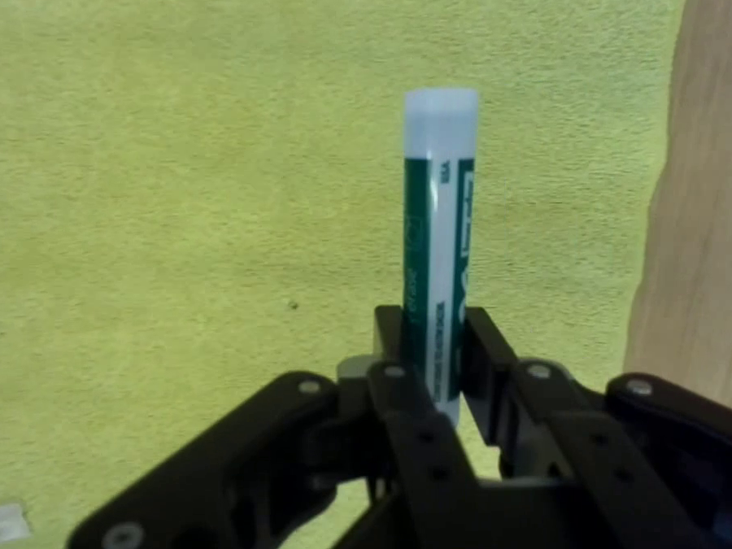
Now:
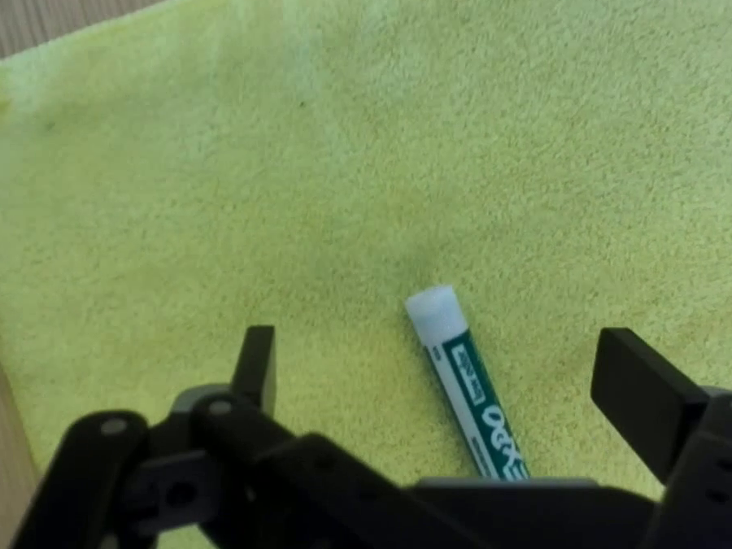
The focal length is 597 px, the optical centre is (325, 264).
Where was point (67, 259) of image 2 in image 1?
out of view
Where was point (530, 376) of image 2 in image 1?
[356, 198]
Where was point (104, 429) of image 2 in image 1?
on the gripper
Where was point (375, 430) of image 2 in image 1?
[205, 195]
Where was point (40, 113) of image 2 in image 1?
out of view
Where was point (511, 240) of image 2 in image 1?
[383, 71]
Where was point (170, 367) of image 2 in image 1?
[39, 70]
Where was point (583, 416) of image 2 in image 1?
[388, 249]
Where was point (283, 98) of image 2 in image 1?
out of view
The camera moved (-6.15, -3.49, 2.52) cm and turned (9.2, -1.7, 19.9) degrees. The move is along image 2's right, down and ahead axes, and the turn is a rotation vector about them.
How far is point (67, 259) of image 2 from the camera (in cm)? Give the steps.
In image 1: out of view, so can't triangulate
Depth ≈ 21.7 cm
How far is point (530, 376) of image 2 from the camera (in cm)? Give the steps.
In image 1: (356, 198)
Lens distortion: small
Corrected for the turn = (356, 198) rotated by (-9.2, 1.7, -19.9) degrees = (365, 283)
Shift in x = 365 - 530 = -165 px
Pixels from centre = 365 - 325 = 40 px
Depth = (focal length * move right - pixels from centre * move ahead) / shift = (597 * (-6.15) - 40 * 2.52) / (-165) = (-3671.55 - 100.8) / (-165) = -3772.35 / (-165) = 22.9 cm
